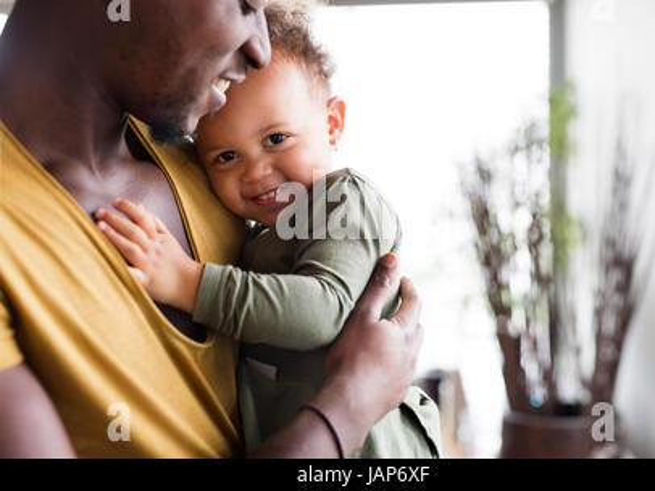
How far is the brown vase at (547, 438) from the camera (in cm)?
311.1
